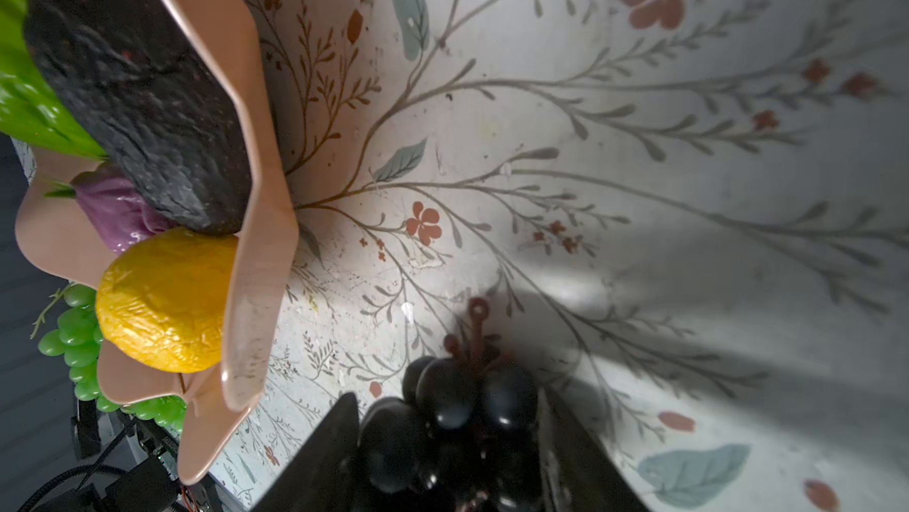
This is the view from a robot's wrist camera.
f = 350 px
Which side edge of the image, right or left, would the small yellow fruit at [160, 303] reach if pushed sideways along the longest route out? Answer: right
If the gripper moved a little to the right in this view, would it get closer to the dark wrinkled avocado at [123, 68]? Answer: no
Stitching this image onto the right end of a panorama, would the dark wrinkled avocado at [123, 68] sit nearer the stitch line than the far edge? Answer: yes
